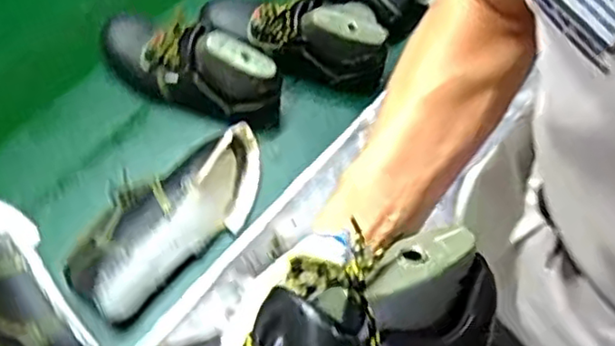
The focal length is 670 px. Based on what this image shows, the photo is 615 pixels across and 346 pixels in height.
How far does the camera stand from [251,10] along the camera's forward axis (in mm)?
960

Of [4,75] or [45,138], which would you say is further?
[4,75]

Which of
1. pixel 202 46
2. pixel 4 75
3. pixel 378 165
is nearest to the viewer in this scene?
pixel 378 165

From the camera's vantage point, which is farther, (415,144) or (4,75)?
(4,75)

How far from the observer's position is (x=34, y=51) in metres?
1.129

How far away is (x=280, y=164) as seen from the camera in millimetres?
929

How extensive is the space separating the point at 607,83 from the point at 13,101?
1083 millimetres

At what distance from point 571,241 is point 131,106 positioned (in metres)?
0.649

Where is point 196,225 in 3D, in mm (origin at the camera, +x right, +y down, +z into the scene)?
(-138, 64, 823)

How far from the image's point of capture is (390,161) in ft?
1.552

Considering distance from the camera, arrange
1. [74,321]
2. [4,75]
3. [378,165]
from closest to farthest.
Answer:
1. [378,165]
2. [74,321]
3. [4,75]

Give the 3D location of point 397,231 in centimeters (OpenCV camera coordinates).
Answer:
(6.4, 4.1, 47.2)

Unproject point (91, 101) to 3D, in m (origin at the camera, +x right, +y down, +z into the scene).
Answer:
(-0.305, -0.100, 0.935)

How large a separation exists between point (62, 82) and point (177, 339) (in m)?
0.617

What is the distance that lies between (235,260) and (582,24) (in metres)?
0.590

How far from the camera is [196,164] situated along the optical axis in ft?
2.784

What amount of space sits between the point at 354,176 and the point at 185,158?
0.452 metres

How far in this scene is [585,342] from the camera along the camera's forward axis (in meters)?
0.501

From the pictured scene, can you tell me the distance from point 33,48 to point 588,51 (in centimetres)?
103.7

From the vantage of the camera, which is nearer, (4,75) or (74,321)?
(74,321)

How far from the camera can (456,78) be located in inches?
18.99

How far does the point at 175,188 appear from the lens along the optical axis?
0.833m

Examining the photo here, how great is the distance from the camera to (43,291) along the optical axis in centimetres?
76.2
